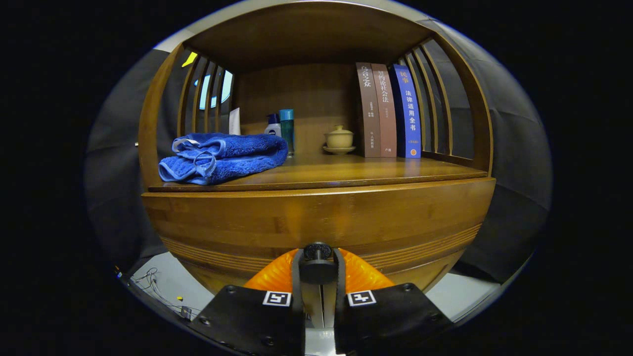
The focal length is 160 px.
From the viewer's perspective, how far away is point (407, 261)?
0.473ft

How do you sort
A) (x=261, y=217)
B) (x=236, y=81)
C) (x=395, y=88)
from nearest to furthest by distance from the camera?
(x=261, y=217) → (x=395, y=88) → (x=236, y=81)

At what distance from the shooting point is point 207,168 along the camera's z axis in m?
0.130

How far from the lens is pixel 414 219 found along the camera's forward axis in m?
0.136

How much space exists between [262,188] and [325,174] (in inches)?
2.73

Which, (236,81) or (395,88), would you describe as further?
(236,81)

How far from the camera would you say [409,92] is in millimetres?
261

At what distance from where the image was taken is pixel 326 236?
13.7cm

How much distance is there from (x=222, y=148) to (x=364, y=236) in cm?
18.8

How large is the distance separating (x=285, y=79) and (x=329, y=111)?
0.648 feet

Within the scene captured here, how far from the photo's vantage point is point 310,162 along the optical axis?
0.901ft

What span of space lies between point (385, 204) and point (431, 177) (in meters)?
0.070

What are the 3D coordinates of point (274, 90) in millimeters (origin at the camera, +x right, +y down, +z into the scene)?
(-146, -343, 415)

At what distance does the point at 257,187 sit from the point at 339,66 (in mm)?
536

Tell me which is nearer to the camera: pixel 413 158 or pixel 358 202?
pixel 358 202

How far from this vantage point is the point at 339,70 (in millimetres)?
401

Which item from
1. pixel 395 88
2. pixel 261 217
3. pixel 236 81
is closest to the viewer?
pixel 261 217

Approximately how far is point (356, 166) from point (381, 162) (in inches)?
2.45

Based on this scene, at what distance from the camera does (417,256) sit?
14.4cm

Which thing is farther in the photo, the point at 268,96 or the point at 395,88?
the point at 268,96

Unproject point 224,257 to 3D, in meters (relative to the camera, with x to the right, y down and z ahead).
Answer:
(-0.106, 0.092, 0.139)

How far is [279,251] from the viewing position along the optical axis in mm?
138

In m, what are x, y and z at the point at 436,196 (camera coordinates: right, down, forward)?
(0.116, 0.013, 0.132)
